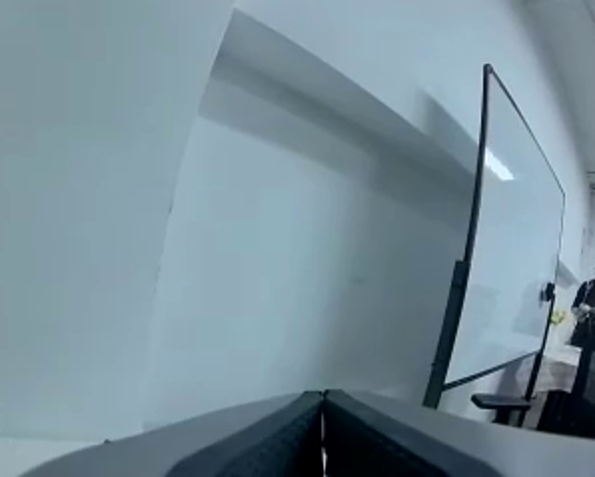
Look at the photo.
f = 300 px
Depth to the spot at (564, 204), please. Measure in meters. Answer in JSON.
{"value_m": 1.320}
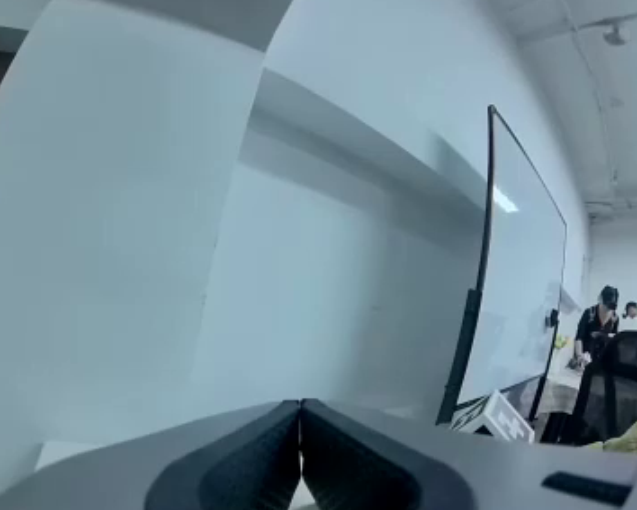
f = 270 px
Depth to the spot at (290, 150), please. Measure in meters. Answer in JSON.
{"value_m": 0.678}
